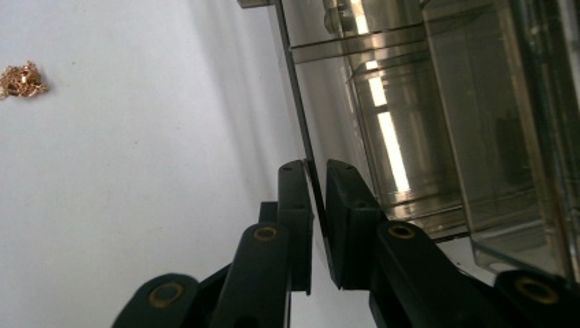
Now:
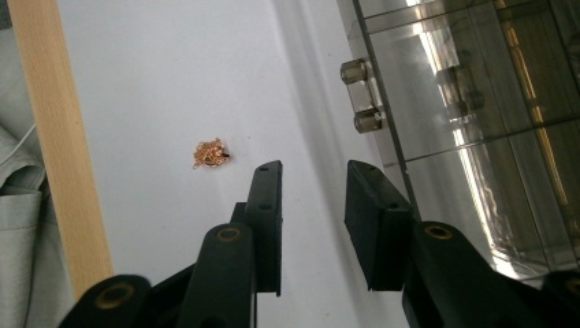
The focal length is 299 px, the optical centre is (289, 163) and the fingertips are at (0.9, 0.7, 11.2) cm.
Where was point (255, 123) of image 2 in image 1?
[80, 46]
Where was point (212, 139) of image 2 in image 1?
[23, 63]
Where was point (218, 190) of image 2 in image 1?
[36, 129]
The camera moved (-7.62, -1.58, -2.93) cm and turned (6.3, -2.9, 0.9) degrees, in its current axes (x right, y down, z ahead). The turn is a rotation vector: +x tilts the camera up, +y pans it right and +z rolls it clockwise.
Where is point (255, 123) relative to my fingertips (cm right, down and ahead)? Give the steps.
In image 1: (80, 46)
Lens distortion: small
Corrected for the turn = (80, 46) rotated by (-6.3, 2.9, -0.9) degrees = (107, 89)
Shift in x = 107 - 255 = -148 px
Pixels from centre = 107 - 289 = -182 px
Depth = (focal length · move right - pixels from centre · move ahead) / shift = (299 · (-7.62) - (-182) · (-2.93)) / (-148) = (-2278.38 - 533.26) / (-148) = -2811.64 / (-148) = 19.0 cm
Right of the camera = (x - centre x) · depth / focal length = (255 - 289) · 19.0 / 299 = -2.2 cm
Down from the camera = (y - centre y) · depth / focal length = (123 - 163) · 19.0 / 299 = -2.5 cm
From the fingertips = (right, down, depth) - fingertips = (-2.2, -2.5, 19.0) - (0.9, 0.7, 11.2) = (-3.1, -3.2, 7.8) cm
Between the fingers? no
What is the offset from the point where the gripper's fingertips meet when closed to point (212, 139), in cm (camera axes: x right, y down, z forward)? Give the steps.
In image 1: (23, 63)
Lens distortion: small
Corrected for the turn = (23, 63) rotated by (-6.3, 2.9, -0.9) degrees = (55, 105)
Shift in x = 55 - 212 = -157 px
Pixels from centre = 55 - 289 = -234 px
Depth = (focal length · move right - pixels from centre · move ahead) / shift = (299 · (-7.62) - (-234) · (-2.93)) / (-157) = (-2278.38 - 685.62) / (-157) = -2964 / (-157) = 18.9 cm
Right of the camera = (x - centre x) · depth / focal length = (212 - 289) · 18.9 / 299 = -4.9 cm
Down from the camera = (y - centre y) · depth / focal length = (139 - 163) · 18.9 / 299 = -1.5 cm
From the fingertips = (right, down, depth) - fingertips = (-4.9, -1.5, 18.9) - (0.9, 0.7, 11.2) = (-5.8, -2.2, 7.7) cm
Between the fingers? no
